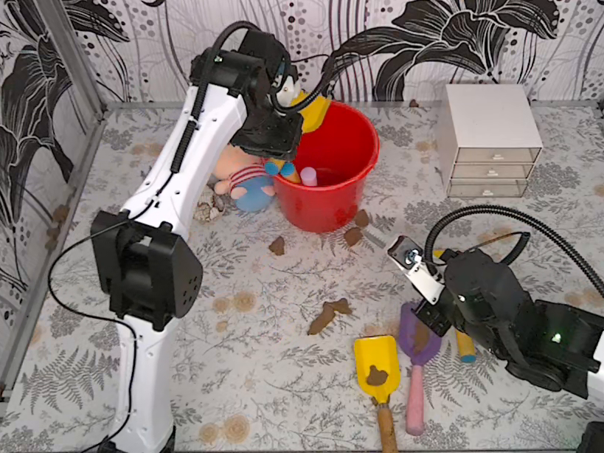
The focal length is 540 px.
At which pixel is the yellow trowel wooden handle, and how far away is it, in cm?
(377, 358), 86.3 cm
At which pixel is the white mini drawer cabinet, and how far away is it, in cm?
(492, 142), 97.3 cm
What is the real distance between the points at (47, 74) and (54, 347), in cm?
52.6
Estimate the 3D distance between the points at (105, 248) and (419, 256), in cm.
34.4
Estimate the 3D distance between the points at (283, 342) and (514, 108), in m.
0.60
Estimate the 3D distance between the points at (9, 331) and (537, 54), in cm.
117.2
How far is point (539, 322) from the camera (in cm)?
58.4
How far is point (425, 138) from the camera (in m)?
1.18
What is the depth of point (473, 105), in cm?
104.1
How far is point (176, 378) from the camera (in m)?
0.86
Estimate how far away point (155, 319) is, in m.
0.58
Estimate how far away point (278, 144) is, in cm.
77.8
